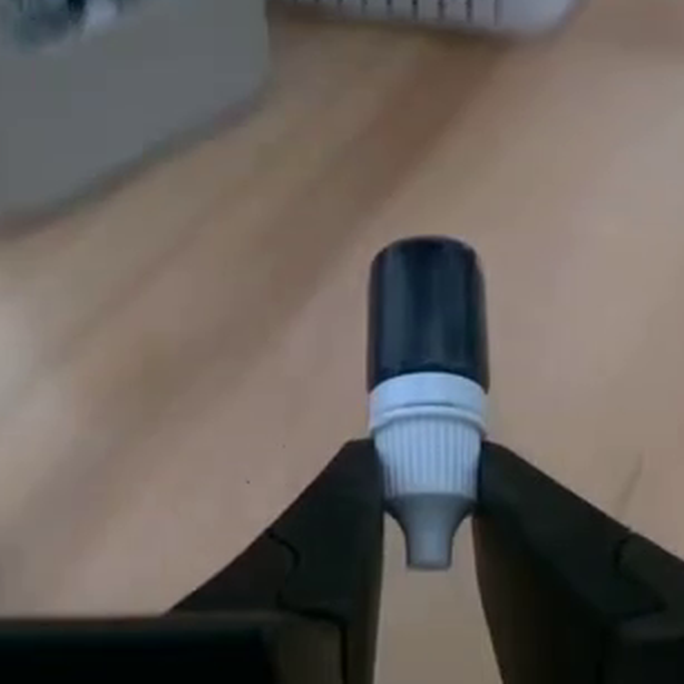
Prompt: Please tell me how long the little dark-capped bottle is.
(A) 11 cm
(B) 3 cm
(C) 5 cm
Response: (C)

Prompt: Depth estimate for the little dark-capped bottle, please.
(A) 11 cm
(B) 6 cm
Response: (A)

